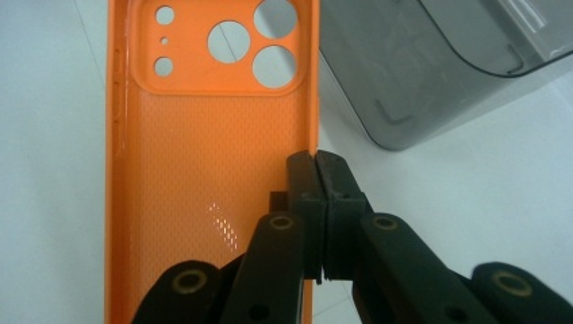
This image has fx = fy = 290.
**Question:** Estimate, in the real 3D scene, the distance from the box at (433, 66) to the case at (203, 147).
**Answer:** about 9.8 centimetres

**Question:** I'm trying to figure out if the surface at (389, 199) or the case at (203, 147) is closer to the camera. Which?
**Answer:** the case at (203, 147)

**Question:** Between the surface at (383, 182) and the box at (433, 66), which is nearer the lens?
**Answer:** the box at (433, 66)

